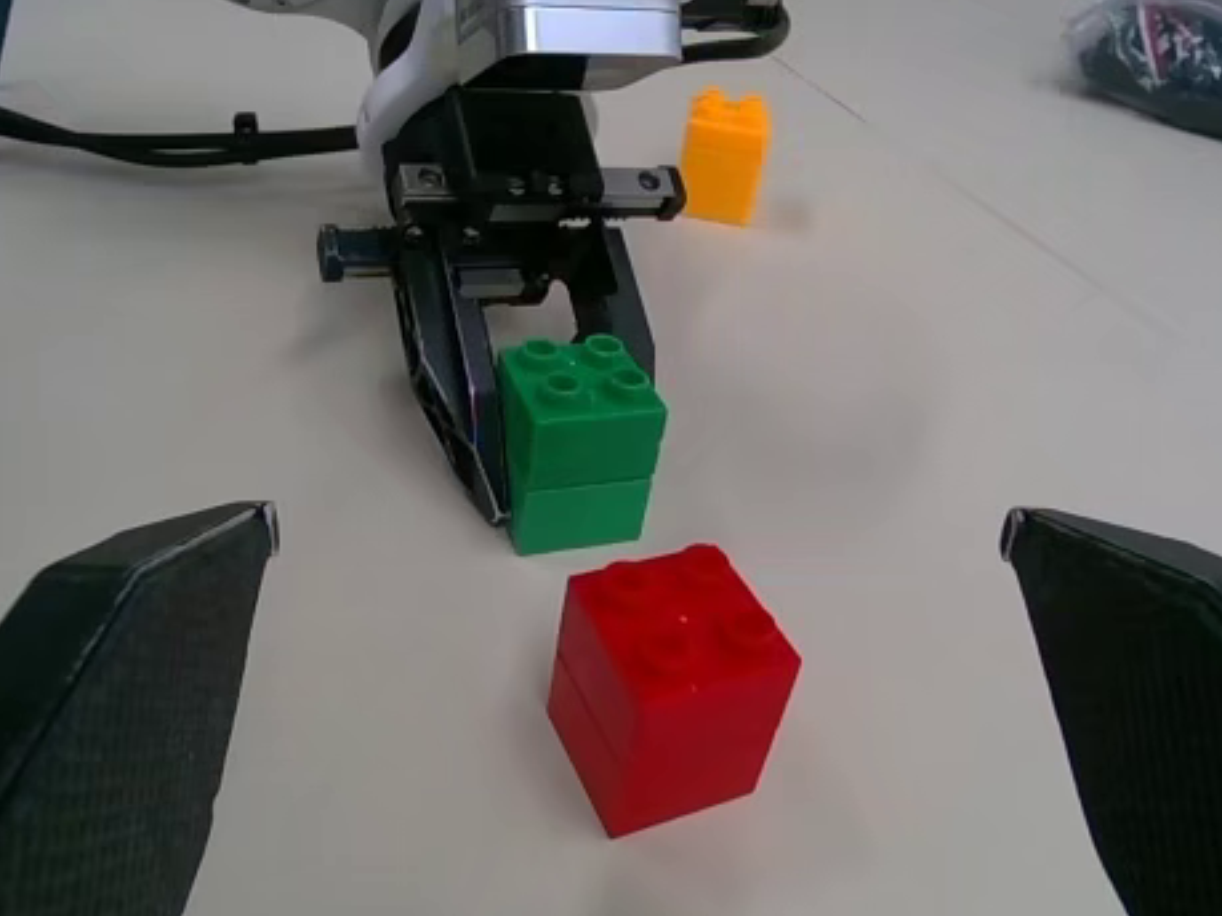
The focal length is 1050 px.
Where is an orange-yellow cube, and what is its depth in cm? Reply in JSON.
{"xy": [730, 131], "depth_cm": 37.6}
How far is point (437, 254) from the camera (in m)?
0.26
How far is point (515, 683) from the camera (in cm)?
21.0
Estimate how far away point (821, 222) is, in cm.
41.3
